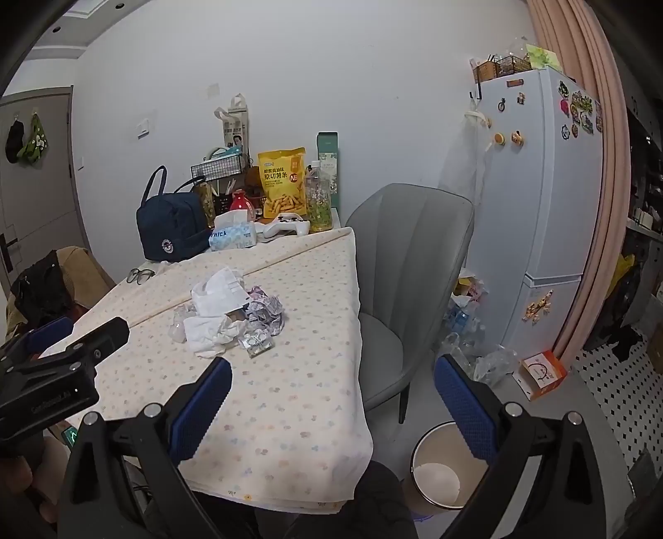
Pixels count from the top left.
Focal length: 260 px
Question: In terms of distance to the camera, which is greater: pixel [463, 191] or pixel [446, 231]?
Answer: Pixel [463, 191] is the more distant one.

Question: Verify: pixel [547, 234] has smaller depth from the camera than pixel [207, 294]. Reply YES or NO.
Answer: NO.

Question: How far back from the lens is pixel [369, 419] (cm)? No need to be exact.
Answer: Around 97 centimeters.

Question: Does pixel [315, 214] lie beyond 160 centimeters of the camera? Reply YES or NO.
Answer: NO.

